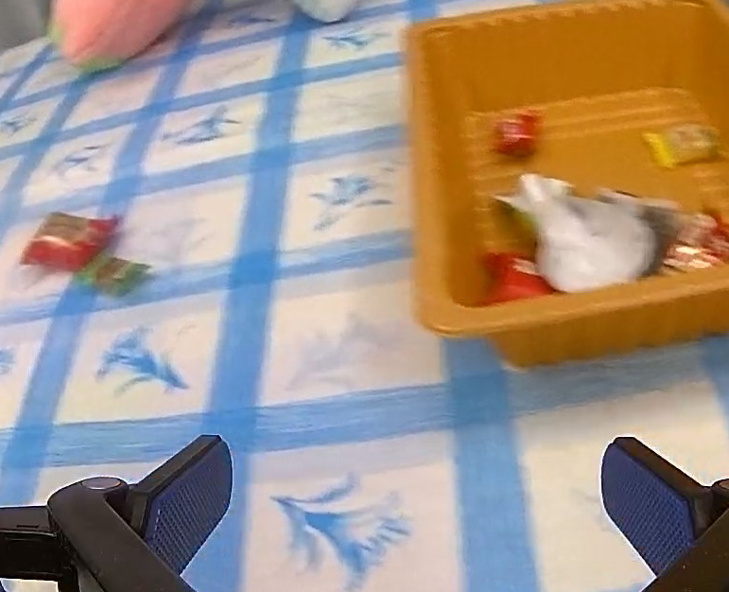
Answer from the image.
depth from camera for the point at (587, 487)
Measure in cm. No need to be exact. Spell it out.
Twenty-six centimetres.

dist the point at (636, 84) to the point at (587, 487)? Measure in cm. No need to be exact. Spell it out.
Thirty centimetres.

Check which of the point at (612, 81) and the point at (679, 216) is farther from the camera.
The point at (612, 81).

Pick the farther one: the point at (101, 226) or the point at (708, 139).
The point at (101, 226).

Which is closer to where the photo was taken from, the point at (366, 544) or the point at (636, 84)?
The point at (366, 544).

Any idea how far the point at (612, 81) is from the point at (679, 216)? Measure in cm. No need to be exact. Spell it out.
Fifteen centimetres.

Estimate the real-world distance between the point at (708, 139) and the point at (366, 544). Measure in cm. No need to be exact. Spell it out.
Thirty centimetres.

